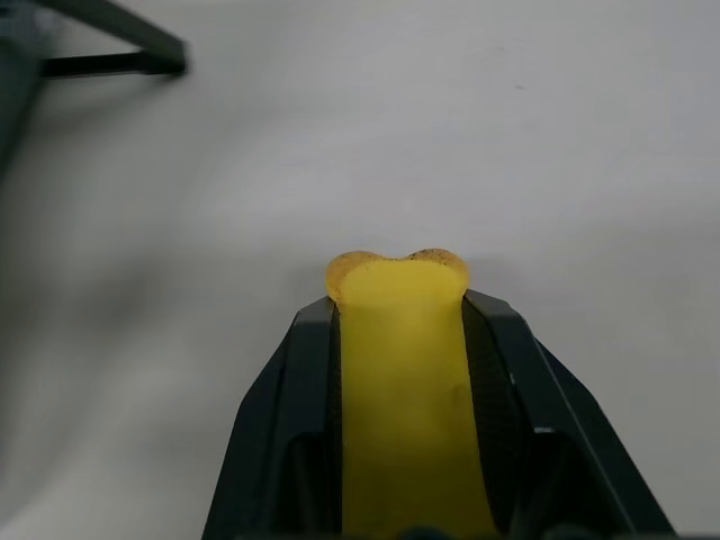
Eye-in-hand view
Operator: Depth estimate for the eraser at column 398, row 394, please. (in centimetres) No need to be exact.
Robot: 9 cm
Operator: Give the depth of the spot at pixel column 372, row 272 relative to the camera. (in centimetres) No need to be exact.
Robot: 10 cm
Operator: For the spot at pixel column 585, row 433 and the spot at pixel column 363, row 279, which is farther from the camera?
Robot: The spot at pixel column 363, row 279
Operator: Depth to the spot at pixel column 381, row 413, please. (in centimetres) No need to be exact.
Robot: 8 cm
Operator: Estimate the true distance between the spot at pixel column 372, row 272 and the spot at pixel column 585, row 433. (in centimetres) No need to be exact.
Robot: 5 cm
Operator: Work out how far the spot at pixel column 367, row 287 is from the camera's viewpoint. (in centimetres) No need to be exact.
Robot: 10 cm
Operator: Not the pixel distance, the real one: how far is the spot at pixel column 358, row 408 from the spot at pixel column 367, row 287? (in centimetres) No need to be exact.
Robot: 3 cm
Operator: please estimate depth for the spot at pixel column 502, row 402
(in centimetres) No need to be exact.
Robot: 7 cm
